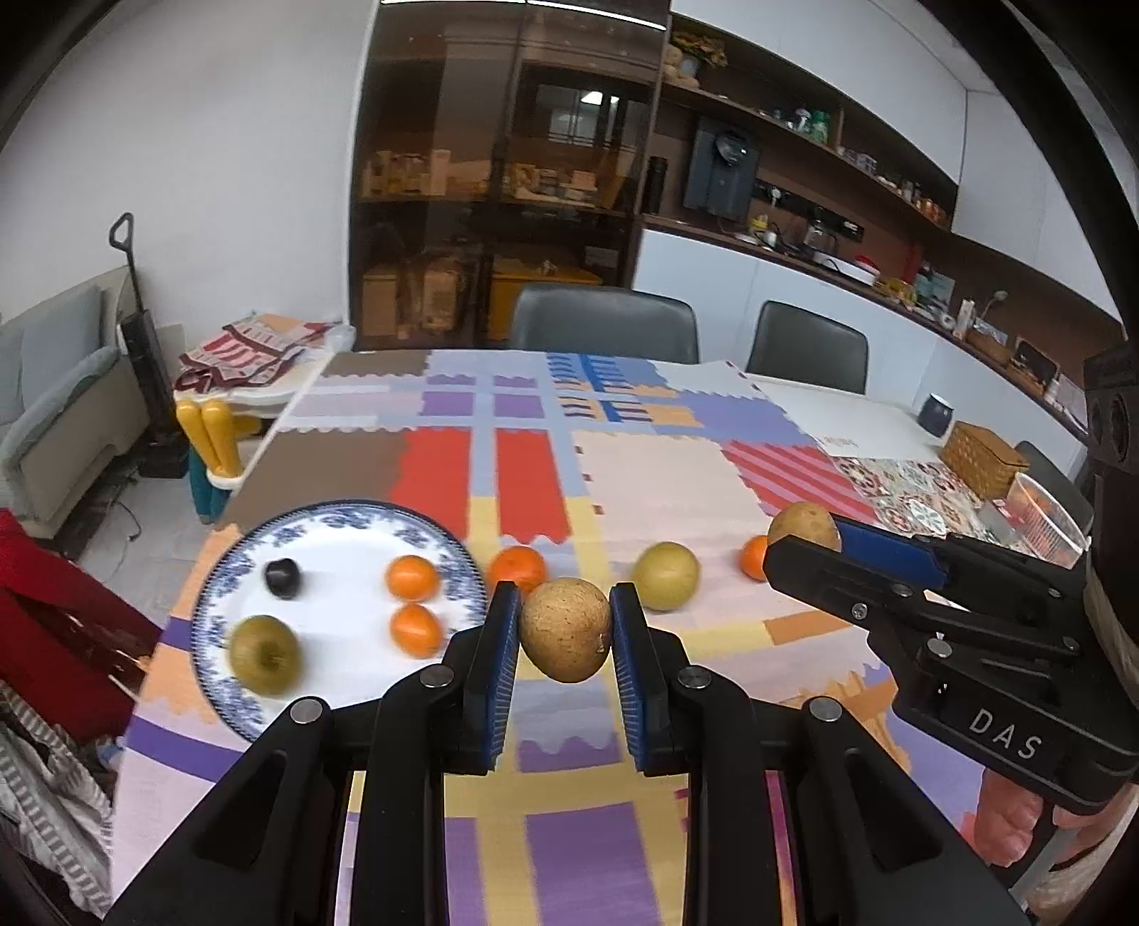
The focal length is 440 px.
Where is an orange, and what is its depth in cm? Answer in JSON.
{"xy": [413, 580], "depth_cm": 26.9}
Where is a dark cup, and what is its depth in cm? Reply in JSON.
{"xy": [935, 416], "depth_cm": 76.8}
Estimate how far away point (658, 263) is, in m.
1.100
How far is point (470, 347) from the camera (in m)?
1.315
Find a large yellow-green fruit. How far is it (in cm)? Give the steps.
Pixel: (666, 573)
Opposite edges: (654, 544), (679, 606)
Apparent size = √((679 − 654)² + (606 − 544)²) = 67 px
Actual size ≈ 4.7 cm
Depth = focal length × actual size / apparent size = 440 × 4.7 / 67 = 30.9 cm
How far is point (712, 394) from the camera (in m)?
0.663
